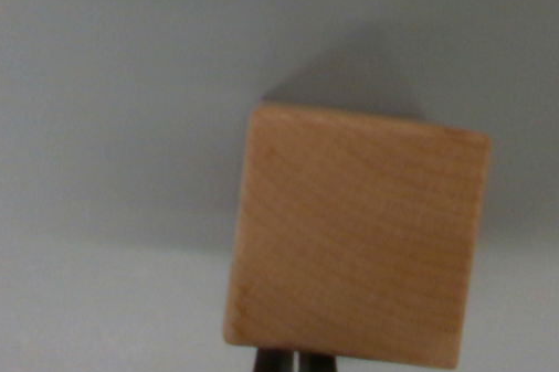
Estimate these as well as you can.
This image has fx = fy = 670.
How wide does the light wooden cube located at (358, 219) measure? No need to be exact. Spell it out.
four centimetres

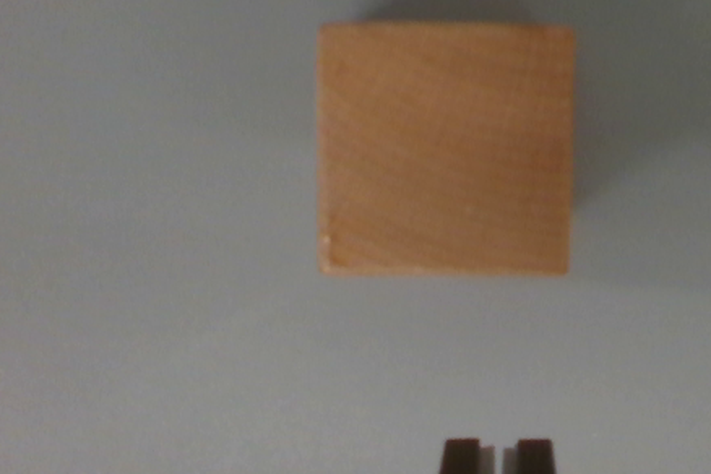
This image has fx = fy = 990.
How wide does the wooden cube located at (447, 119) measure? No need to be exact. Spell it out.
four centimetres

